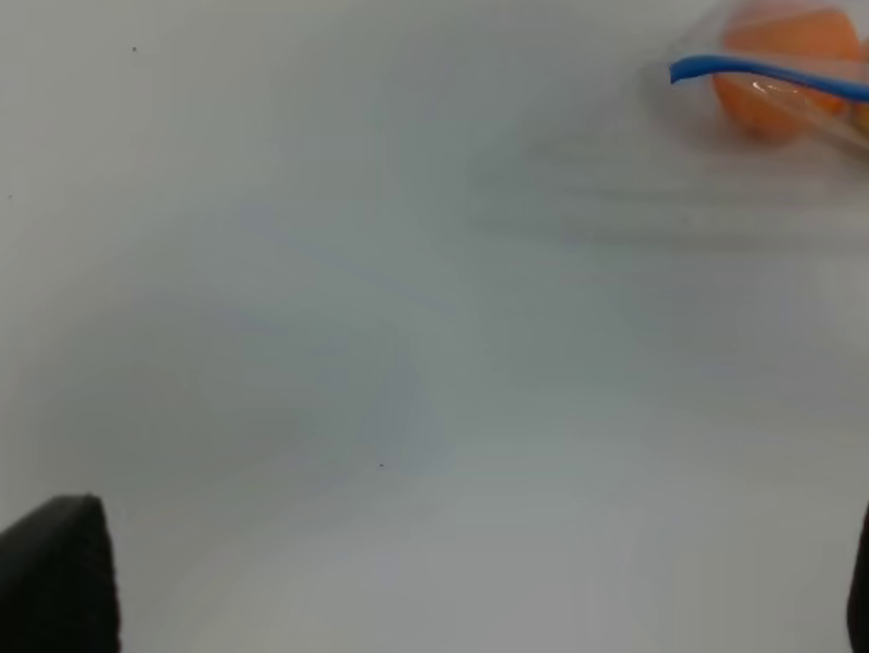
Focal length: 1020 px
Would turning the camera to the left make the blue zipper strip at x=703, y=64 drift toward the edge of the frame?
yes
Suppose the image were accidentally flipped top-to-bottom. On which side of centre would the blue zipper strip at x=703, y=64 then be, right or left?
right
